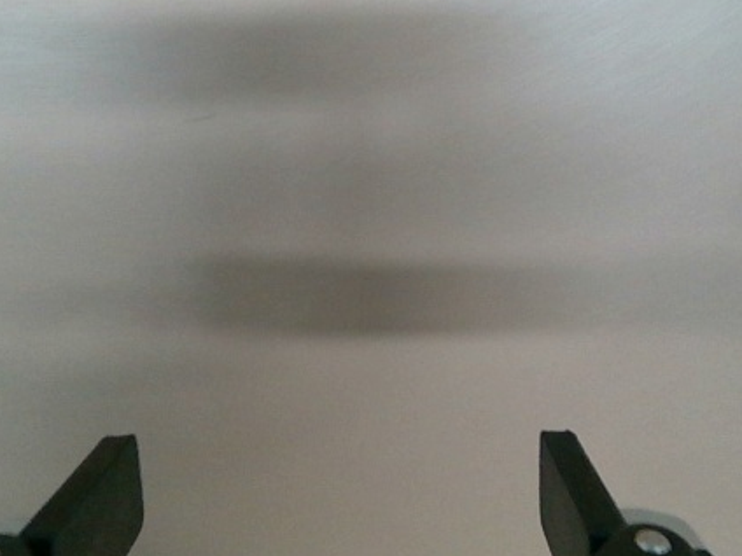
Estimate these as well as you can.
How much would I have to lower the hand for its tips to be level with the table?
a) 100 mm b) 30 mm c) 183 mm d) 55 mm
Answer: a
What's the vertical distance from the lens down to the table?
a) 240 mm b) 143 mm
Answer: a
